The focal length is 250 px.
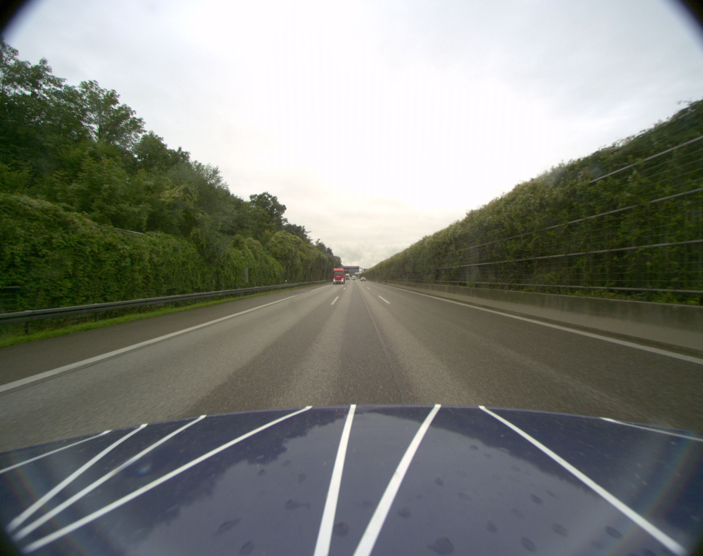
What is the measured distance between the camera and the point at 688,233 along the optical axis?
4922 mm

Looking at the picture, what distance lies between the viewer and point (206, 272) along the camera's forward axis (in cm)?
1888

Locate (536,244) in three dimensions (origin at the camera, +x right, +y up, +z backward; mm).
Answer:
(6927, 1229, -9296)

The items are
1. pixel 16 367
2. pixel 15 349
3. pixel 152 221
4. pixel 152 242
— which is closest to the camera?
pixel 16 367

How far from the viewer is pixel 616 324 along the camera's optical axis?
5.77 meters

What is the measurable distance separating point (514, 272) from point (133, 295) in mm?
18696

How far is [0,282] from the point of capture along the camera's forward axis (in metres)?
8.17

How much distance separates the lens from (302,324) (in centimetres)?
905

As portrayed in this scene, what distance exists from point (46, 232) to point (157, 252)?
455 cm

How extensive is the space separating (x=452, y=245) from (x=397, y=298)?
5.26m

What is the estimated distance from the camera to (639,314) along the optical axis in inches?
209

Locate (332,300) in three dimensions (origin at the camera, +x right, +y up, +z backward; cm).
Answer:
(-138, -161, -1796)

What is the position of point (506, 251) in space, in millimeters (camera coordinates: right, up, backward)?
(6865, 1184, -10996)

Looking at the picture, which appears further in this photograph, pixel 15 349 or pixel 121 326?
pixel 121 326

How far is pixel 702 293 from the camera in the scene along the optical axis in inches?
194

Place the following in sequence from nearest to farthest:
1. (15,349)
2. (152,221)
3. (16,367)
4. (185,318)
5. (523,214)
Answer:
1. (16,367)
2. (15,349)
3. (523,214)
4. (185,318)
5. (152,221)

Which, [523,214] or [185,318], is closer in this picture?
[523,214]

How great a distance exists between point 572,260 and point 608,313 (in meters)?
2.26

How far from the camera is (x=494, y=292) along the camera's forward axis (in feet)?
39.5

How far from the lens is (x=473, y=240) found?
14.4 m

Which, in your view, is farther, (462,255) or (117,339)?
(462,255)

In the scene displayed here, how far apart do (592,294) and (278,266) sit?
3395cm

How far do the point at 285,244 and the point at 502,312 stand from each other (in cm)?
3336
